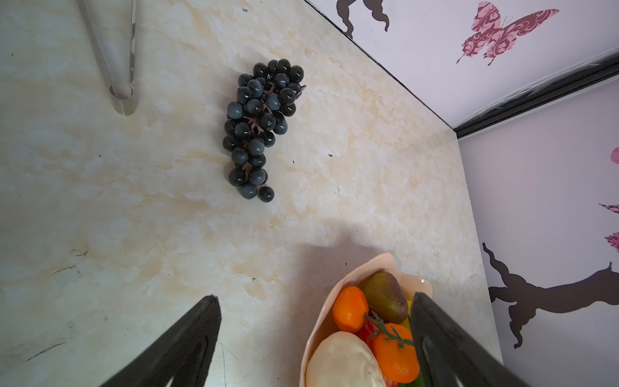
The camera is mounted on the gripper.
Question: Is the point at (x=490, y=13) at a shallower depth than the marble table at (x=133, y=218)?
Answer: no

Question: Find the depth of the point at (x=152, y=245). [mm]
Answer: 191 millimeters

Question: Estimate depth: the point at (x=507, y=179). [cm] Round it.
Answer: 67 centimeters

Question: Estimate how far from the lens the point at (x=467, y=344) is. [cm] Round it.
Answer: 6 centimeters

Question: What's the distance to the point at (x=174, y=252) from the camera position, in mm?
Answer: 200 millimeters

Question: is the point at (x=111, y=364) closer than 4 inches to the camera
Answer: no

